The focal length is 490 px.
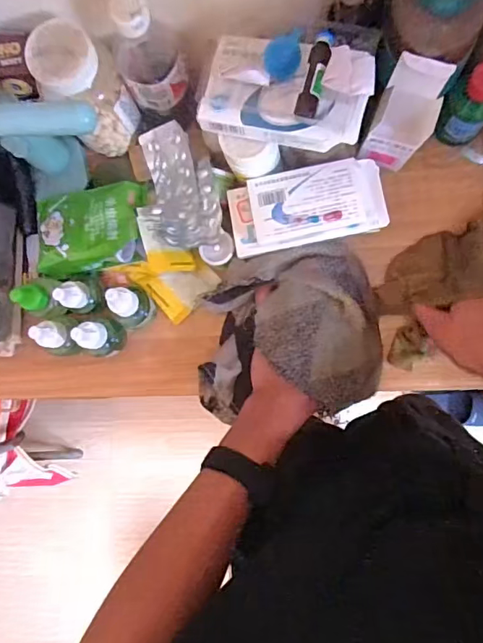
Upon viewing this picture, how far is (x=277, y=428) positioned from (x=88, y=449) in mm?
1261

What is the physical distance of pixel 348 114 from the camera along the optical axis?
0.41 metres

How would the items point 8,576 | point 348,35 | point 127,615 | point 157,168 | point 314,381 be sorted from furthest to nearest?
1. point 8,576
2. point 157,168
3. point 314,381
4. point 348,35
5. point 127,615

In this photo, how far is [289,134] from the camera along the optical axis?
421 millimetres

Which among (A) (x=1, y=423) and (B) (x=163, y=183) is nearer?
(B) (x=163, y=183)

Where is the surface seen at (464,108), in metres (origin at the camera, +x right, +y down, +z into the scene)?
(0.207, -0.199, 0.454)

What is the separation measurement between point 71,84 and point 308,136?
214 mm

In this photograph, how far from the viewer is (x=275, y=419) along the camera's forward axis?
17.71 inches

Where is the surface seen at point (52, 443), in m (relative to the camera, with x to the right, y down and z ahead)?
(-0.597, 0.385, 1.542)

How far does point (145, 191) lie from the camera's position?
523 mm

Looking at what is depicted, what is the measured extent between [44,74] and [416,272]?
39.0 cm

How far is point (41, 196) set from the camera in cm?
55.3

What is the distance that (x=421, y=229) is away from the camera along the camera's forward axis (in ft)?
1.72

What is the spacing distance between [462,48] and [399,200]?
165mm

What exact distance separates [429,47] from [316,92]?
10.4 cm

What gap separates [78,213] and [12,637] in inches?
66.73

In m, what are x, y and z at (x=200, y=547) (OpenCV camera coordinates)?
(-0.031, 0.172, 0.372)

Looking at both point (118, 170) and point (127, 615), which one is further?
point (118, 170)

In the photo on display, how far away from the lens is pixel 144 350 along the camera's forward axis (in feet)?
1.82

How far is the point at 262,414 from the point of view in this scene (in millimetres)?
459

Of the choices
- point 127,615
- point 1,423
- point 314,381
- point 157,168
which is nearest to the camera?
point 127,615

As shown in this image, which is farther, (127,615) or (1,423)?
(1,423)

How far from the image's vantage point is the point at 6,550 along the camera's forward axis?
5.247ft
